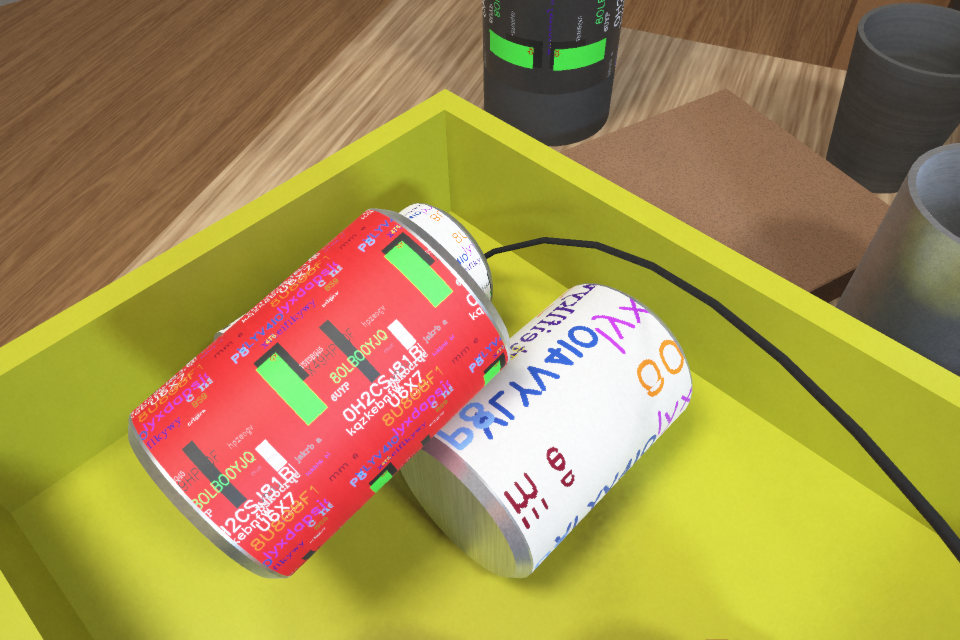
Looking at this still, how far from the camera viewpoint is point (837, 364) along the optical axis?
302 millimetres

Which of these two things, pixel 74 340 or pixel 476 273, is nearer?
pixel 74 340

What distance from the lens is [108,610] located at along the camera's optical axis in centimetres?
30.1

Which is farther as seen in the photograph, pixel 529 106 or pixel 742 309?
pixel 529 106

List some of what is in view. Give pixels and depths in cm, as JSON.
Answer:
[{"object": "cup", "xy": [896, 94], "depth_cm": 40.4}]

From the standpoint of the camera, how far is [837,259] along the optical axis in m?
0.39

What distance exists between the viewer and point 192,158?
1.90 meters

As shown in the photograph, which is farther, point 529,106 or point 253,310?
point 529,106

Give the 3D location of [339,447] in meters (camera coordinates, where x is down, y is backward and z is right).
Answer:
(0.038, -0.221, -0.042)

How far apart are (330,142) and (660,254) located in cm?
26.1

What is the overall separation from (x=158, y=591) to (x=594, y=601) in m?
0.18

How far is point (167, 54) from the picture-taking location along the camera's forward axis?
7.299ft

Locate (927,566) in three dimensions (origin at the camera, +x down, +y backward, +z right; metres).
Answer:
(0.102, -0.307, 0.185)

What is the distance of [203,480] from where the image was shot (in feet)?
0.69

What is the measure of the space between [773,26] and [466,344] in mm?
2405

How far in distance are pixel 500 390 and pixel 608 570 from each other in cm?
9.5

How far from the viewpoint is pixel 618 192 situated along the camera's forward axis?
35.1 cm

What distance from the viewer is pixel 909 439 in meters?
0.30
